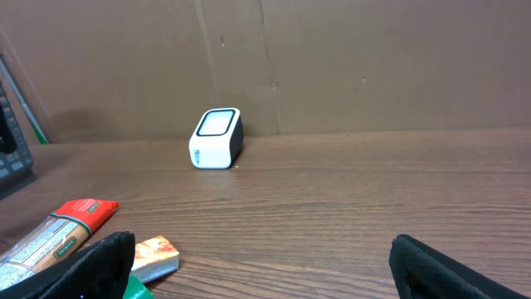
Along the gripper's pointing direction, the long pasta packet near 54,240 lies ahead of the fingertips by 0.207 metres.
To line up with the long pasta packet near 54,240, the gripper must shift left.
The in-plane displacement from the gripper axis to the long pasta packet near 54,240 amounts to 0.288 metres left and 0.196 metres down.
